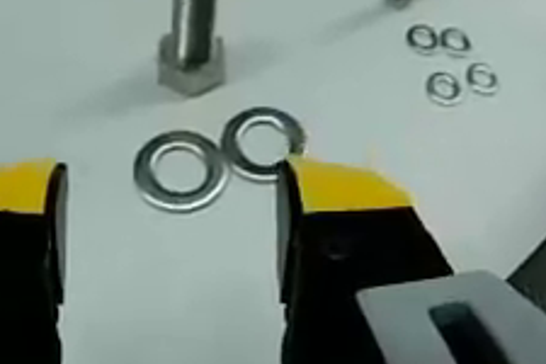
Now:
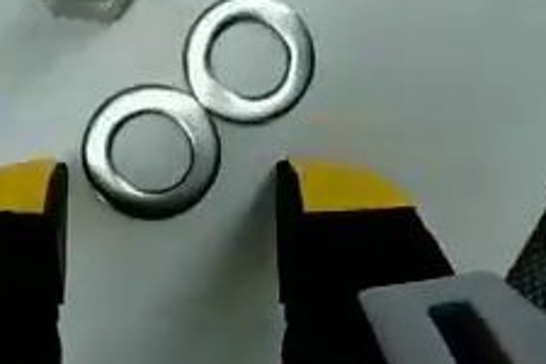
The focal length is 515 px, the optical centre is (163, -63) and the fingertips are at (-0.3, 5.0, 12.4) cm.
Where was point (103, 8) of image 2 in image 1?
[189, 83]
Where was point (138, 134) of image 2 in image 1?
[177, 160]
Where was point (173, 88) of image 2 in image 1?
[211, 143]
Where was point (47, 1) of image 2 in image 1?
[160, 64]
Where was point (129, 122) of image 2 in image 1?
[175, 150]
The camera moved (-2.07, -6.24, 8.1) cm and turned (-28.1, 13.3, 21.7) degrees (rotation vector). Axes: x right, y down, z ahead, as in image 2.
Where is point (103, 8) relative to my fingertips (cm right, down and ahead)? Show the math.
Match in image 1: (189, 83)
Lens distortion: small
Without the rotation = (189, 83) rotated by (28.1, -13.3, -21.7) degrees = (73, -167)
Parallax in y = -167 - 8 = -175 px
Pixels from centre = -167 - (-63) = -104 px
Depth = (focal length × move down - pixels from centre × move ahead) / parallax = (515 × (-6.24) - (-104) × 8.1) / (-175) = (-3213.6 - (-842.4)) / (-175) = -2371.2 / (-175) = 13.5 cm
Right of the camera = (x - centre x) × depth / focal length = (103 - 163) × 13.5 / 515 = -1.6 cm
Down from the camera = (y - centre y) × depth / focal length = (8 - (-63)) × 13.5 / 515 = 1.9 cm
From the fingertips = (right, down, depth) - fingertips = (-1.6, 1.9, 13.5) - (-0.3, 5.0, 12.4) = (-1.3, -3.1, 1.1) cm
Is that point where the fingertips would close? no
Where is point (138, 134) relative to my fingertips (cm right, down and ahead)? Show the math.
Match in image 1: (177, 160)
Lens distortion: large, but it has little effect on this depth
Without the rotation = (177, 160) rotated by (28.1, -13.3, -21.7) degrees = (90, -97)
Parallax in y = -97 - 134 = -231 px
Pixels from centre = -97 - (-63) = -34 px
Depth = (focal length × move down - pixels from centre × move ahead) / parallax = (515 × (-6.24) - (-34) × 8.1) / (-231) = (-3213.6 - (-275.4)) / (-231) = -2938.2 / (-231) = 12.7 cm
Right of the camera ≈ -0.6 cm
Down from the camera ≈ 5.1 cm
From the fingertips = (right, down, depth) - fingertips = (-0.6, 5.1, 12.7) - (-0.3, 5.0, 12.4) = (-0.3, 0.1, 0.3) cm
Is that point where the fingertips would close? yes
